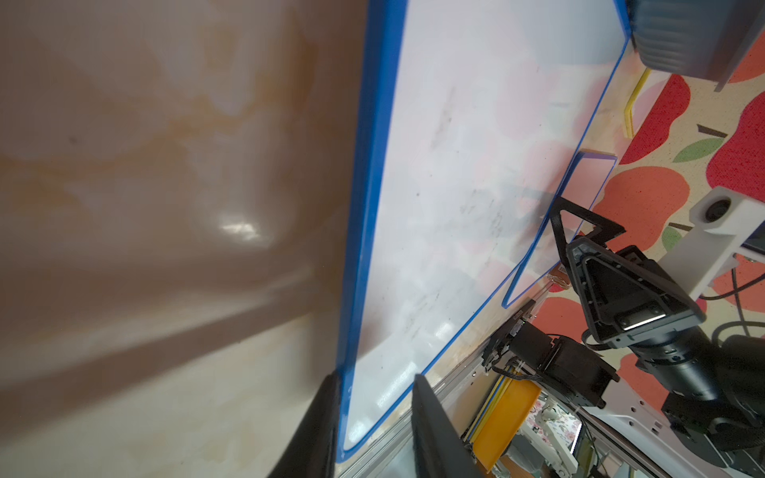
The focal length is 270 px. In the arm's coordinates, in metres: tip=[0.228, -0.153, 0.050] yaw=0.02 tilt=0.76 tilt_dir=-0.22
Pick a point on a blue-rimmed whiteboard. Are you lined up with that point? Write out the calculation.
Blue-rimmed whiteboard: at (487, 77)
Spot straight below the gripper: (323, 319)
Gap right in the image ~ 0.058 m
Gap up in the image ~ 0.084 m
Image right, in the arm's axes = (cos(yaw), sin(yaw)) = (cos(0.02), sin(0.02)) = (1.000, 0.020)
Image up, in the arm's axes = (-sin(yaw), cos(yaw)) = (-0.020, 1.000)
Move = gap right * image right + gap up * image up = 0.058 * (1.000, 0.020) + 0.084 * (-0.020, 1.000) = (0.056, 0.085) m
Goal = tip + move = (0.228, -0.153) + (0.056, 0.085) = (0.284, -0.068) m
Distance to move = sqrt(0.056**2 + 0.085**2) = 0.102 m
Lined up (within 0.02 m)? 0.102 >= 0.02, so no
